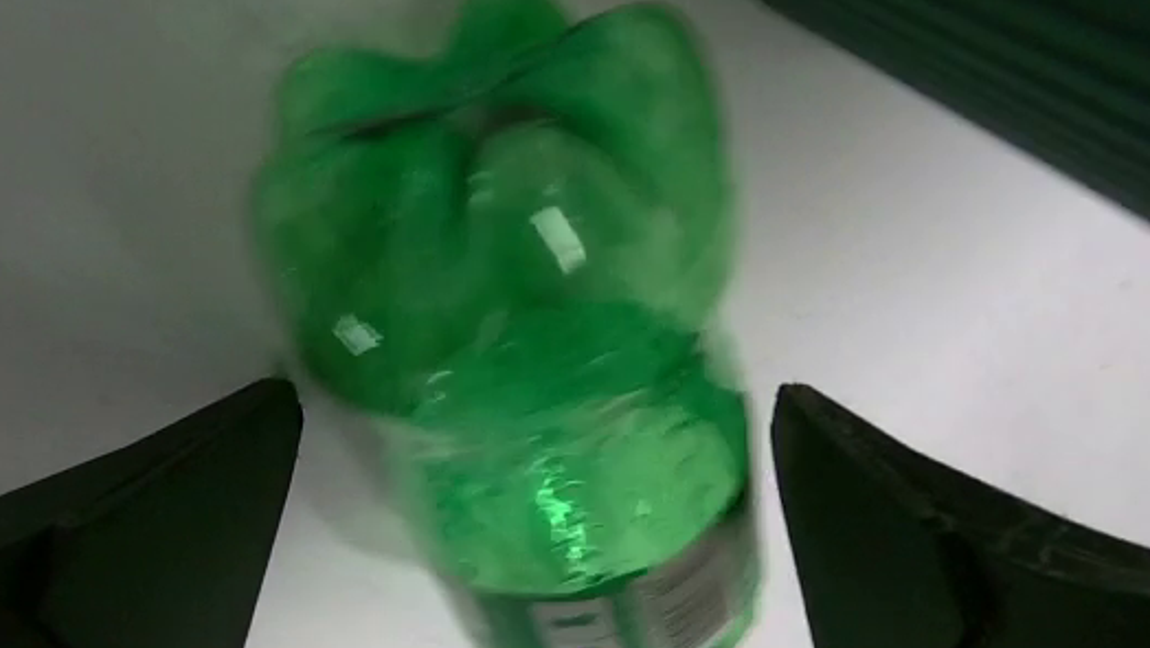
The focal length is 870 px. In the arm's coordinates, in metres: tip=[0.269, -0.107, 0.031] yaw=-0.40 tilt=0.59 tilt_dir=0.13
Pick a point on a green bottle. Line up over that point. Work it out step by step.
Green bottle: pixel (523, 427)
Where the gripper would land: (529, 399)
Offset right in the image ≈ -0.016 m
Offset up in the image ≈ 0.024 m (measured parallel to the ground, though from here the point appears below the landing spot)
Image right, in the arm's axes = (cos(yaw), sin(yaw)) = (cos(-0.40), sin(-0.40)) = (0.921, -0.389)
Image up, in the arm's axes = (-sin(yaw), cos(yaw)) = (0.389, 0.921)
Move = offset right * image right + offset up * image up = -0.016 * (0.921, -0.389) + 0.024 * (0.389, 0.921) = (-0.005, 0.028) m
Target = tip + move = (0.269, -0.107) + (-0.005, 0.028) = (0.264, -0.079) m
Distance to move = sqrt((-0.005)^2 + 0.028^2) = 0.028 m
Lined up before the move (within 0.02 m)? 0.028 >= 0.02, so no
